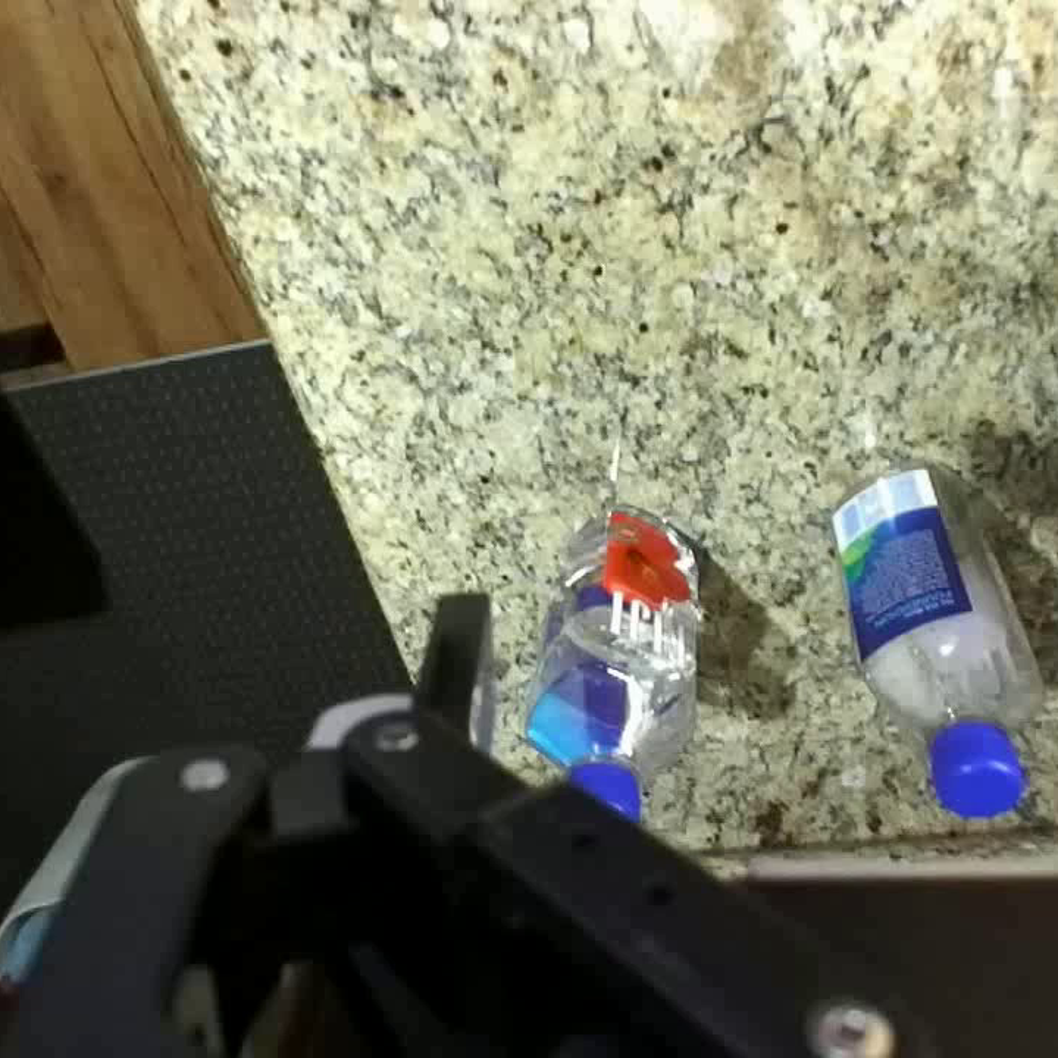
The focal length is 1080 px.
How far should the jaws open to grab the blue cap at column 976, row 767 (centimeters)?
About 3.1 cm.
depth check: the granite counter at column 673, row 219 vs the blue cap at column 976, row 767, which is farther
The granite counter.
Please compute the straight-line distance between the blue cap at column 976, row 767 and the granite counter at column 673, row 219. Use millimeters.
About 252 mm.
